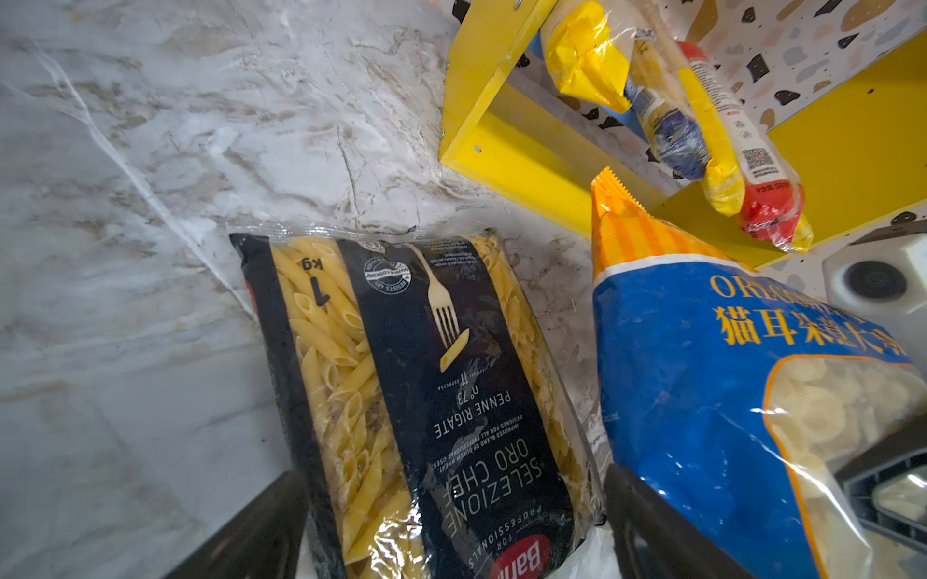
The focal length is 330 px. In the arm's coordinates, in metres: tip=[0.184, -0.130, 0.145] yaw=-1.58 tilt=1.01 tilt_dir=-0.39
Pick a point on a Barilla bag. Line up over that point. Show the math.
Barilla bag: at (754, 384)
Going straight down, the gripper lands at: (361, 486)
Offset right in the picture ~ 0.102 m
Offset up in the picture ~ 0.031 m
Picture right, in the arm's axes = (cos(yaw), sin(yaw)) = (cos(-1.58), sin(-1.58)) = (-0.009, -1.000)
Picture up, in the arm's axes = (-sin(yaw), cos(yaw)) = (1.000, -0.009)
Move = offset right * picture right + offset up * picture up = 0.102 * (-0.009, -1.000) + 0.031 * (1.000, -0.009) = (0.030, -0.102) m
Goal = tip + move = (0.184, -0.130) + (0.030, -0.102) = (0.214, -0.232) m
Distance to move = sqrt(0.030**2 + (-0.102)**2) = 0.106 m
Lined up before the move (within 0.02 m)? 0.106 >= 0.02, so no
